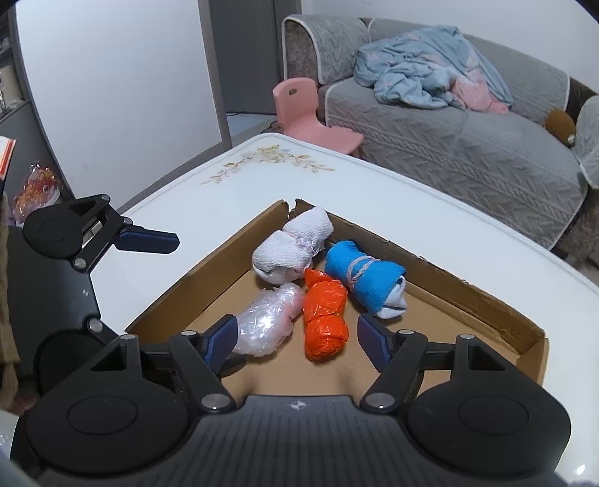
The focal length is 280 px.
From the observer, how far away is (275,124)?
5.915ft

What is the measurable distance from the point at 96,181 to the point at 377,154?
1224mm

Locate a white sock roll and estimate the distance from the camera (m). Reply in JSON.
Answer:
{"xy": [292, 247], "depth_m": 0.262}

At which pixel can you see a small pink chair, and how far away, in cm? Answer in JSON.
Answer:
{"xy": [303, 112], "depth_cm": 106.1}

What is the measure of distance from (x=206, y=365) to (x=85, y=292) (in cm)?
8.9

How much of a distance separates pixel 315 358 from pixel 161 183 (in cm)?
131.2

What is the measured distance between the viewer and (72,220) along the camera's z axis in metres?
0.129

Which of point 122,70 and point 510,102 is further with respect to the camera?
point 510,102

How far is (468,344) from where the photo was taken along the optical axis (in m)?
0.078

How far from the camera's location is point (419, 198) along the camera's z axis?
387mm

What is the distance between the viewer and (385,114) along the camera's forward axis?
0.959 m

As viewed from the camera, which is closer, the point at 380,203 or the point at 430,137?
the point at 380,203

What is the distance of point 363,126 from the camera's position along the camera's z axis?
3.455ft

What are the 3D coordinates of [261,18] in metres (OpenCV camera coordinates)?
(-0.259, -1.652, 1.397)

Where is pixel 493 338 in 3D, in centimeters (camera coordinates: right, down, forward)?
(19.9, 8.4, 22.4)

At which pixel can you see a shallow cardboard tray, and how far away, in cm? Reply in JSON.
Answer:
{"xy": [468, 292], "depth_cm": 23.0}

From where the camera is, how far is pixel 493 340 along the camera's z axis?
0.224m

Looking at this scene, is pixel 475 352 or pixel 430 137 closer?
pixel 475 352

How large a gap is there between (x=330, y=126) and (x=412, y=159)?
0.394 metres

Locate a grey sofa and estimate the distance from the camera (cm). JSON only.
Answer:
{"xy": [468, 150], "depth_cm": 82.9}

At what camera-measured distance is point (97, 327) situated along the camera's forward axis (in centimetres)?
10.2
